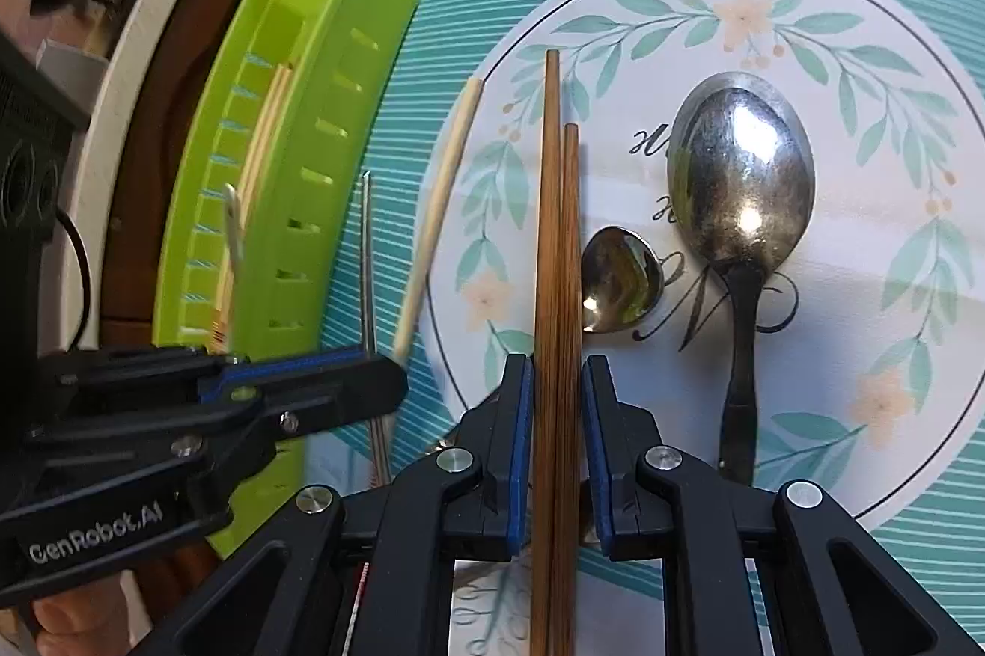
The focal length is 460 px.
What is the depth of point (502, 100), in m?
0.157
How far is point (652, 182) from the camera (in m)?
0.131
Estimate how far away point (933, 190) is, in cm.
9.5
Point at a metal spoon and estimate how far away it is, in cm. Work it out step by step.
Position in the image: (622, 270)
Endpoints: (620, 228), (624, 329)
Apparent size = sqrt((624 - 620)^2 + (329 - 228)^2) = 101 px
Physical size: about 2.7 cm
Depth = focal length * physical size / apparent size = 460 * 2.7 / 101 = 12.3 cm
